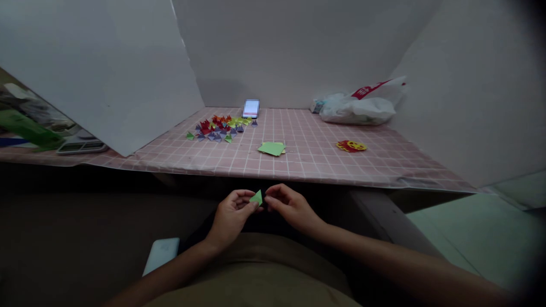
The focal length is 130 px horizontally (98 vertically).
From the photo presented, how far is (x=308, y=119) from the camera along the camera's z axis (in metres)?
0.70

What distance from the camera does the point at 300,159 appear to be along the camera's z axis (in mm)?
425

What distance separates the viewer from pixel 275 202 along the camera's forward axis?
26.6 cm

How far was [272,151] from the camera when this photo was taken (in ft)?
1.40

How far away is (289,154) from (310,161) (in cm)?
6.7

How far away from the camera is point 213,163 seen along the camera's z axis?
36.5 cm

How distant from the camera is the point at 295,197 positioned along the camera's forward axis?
0.26m

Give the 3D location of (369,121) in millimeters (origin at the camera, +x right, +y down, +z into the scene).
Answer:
(414, -186, 666)

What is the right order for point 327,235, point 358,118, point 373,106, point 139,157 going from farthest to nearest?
1. point 358,118
2. point 373,106
3. point 139,157
4. point 327,235

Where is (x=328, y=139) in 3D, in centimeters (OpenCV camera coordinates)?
(20.3, -6.9, 54.4)

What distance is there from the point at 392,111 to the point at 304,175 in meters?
0.50

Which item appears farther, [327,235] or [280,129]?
[280,129]

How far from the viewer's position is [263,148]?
0.44m

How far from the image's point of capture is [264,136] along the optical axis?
521 millimetres

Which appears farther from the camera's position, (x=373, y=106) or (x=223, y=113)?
(x=223, y=113)

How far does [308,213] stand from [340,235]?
60 millimetres

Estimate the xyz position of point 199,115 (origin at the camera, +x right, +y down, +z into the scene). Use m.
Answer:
(-0.379, -0.260, 0.647)

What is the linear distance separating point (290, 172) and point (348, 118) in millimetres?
452

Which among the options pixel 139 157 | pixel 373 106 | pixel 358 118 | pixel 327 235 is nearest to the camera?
pixel 327 235

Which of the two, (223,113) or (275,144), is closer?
(275,144)

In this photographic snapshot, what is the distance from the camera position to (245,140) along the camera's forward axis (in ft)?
1.61

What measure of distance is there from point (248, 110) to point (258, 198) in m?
0.57

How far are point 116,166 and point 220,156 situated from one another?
1.019 feet
